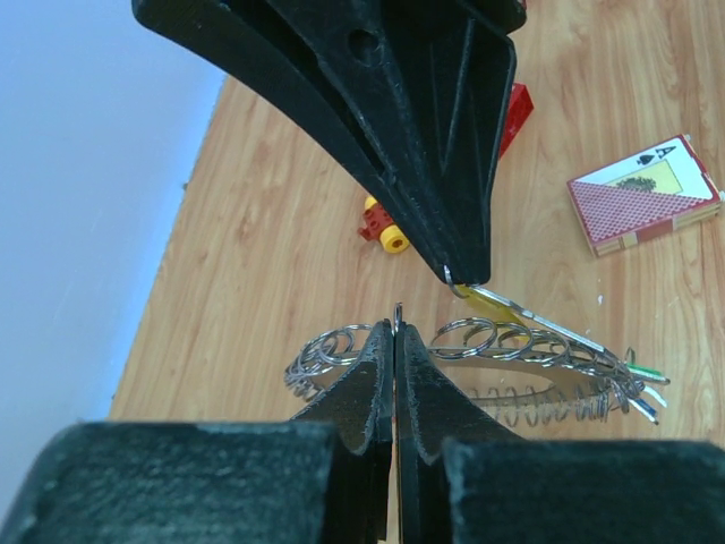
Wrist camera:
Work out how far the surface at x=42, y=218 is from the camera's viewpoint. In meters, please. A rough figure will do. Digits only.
0.60
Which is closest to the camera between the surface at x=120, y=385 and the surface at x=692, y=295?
surface at x=692, y=295
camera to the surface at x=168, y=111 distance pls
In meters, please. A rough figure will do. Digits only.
0.76
